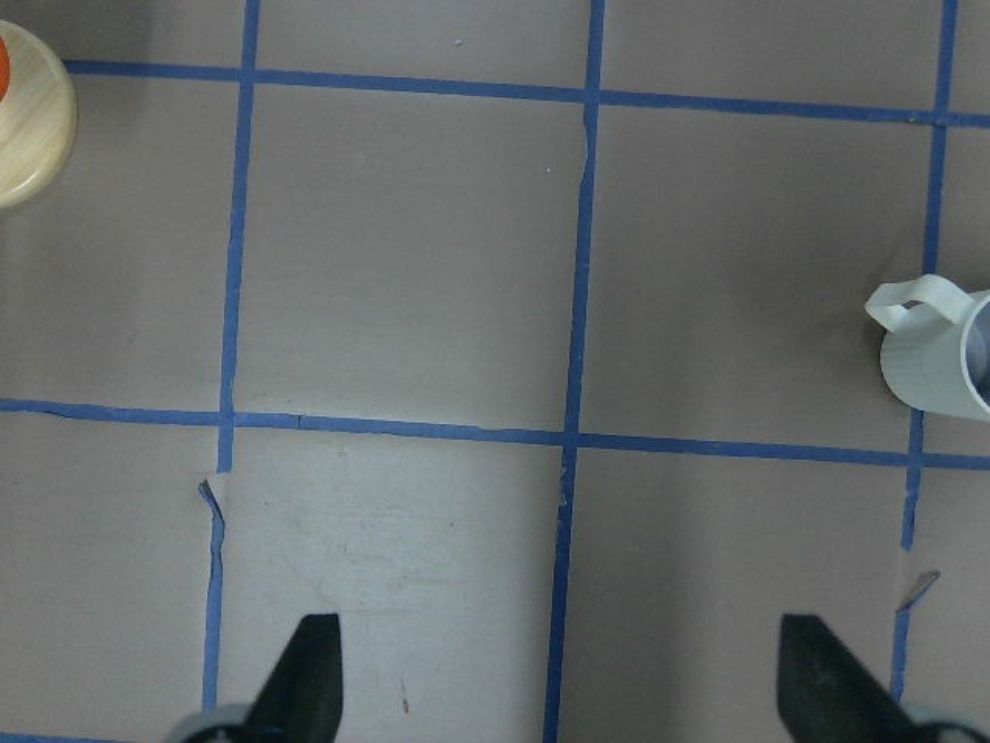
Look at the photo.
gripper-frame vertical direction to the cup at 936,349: up
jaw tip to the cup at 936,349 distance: 369 mm
